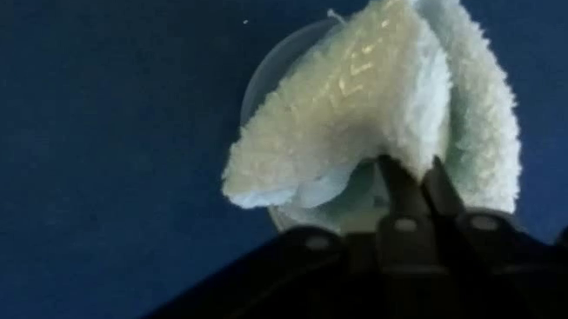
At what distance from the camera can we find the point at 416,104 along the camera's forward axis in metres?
0.167

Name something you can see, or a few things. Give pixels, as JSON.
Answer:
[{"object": "towel", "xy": [362, 88]}]

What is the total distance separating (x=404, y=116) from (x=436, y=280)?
70mm

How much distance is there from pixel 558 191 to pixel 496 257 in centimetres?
22.8

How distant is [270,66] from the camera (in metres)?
0.291

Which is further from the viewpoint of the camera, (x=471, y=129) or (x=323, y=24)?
(x=323, y=24)

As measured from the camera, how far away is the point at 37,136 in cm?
30.3

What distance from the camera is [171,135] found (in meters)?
0.305

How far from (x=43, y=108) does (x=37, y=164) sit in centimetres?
2.8

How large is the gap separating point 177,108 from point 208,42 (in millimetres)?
35

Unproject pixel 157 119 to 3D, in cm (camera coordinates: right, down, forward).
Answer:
(-6.0, -1.9, 30.3)

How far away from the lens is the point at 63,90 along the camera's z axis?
0.297m

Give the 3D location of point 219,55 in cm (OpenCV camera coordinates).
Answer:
(-3.0, -4.9, 29.4)

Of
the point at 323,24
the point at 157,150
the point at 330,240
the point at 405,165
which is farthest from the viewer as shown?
the point at 157,150

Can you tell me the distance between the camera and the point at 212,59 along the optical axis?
294mm

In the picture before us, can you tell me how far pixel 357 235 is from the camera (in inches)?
5.24

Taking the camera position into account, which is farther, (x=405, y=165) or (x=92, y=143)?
(x=92, y=143)

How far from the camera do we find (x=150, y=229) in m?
0.320
